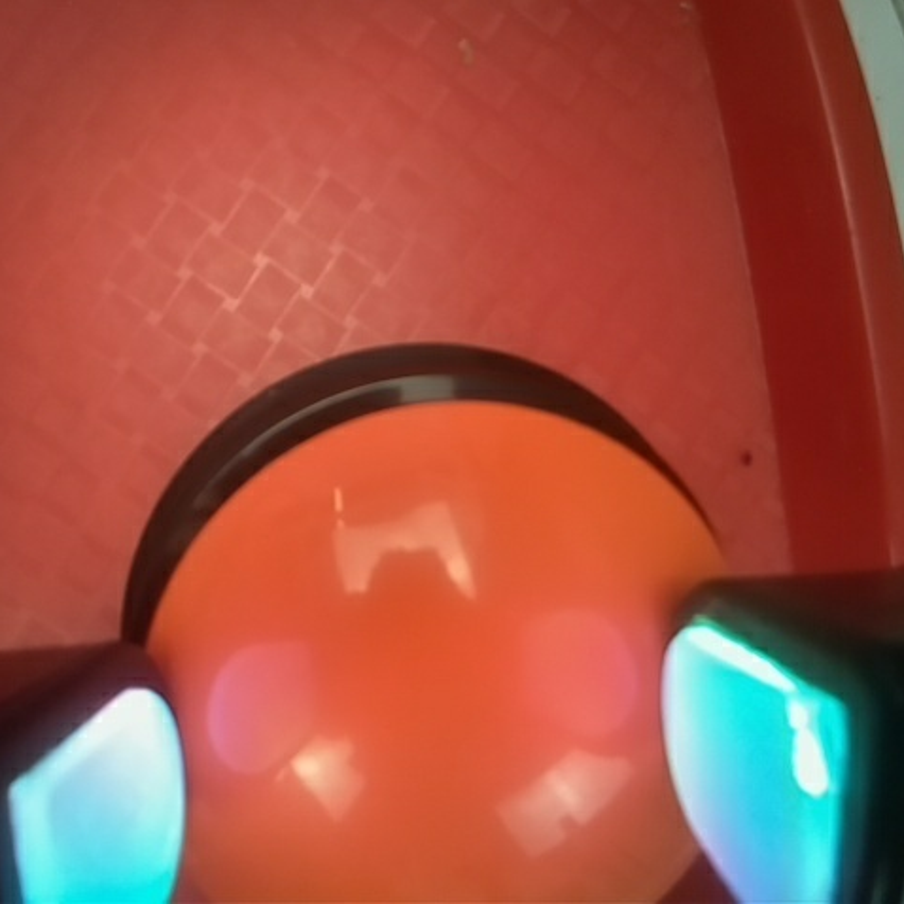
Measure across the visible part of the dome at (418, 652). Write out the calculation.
True size: about 5.5 cm
Opposite edges: (150, 652), (659, 652)
Size in pixels = 659 - 150 = 509 px
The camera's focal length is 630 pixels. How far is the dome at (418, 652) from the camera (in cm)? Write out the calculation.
Distance = focal length * true size / size in pixels = 630 * 5.5 / 509 = 6.8 cm
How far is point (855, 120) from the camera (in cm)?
8.6
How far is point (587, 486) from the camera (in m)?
0.067
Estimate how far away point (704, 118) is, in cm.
10.0
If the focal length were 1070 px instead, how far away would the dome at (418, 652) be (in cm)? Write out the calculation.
Distance = focal length * true size / size in pixels = 1070 * 5.5 / 509 = 11.6 cm
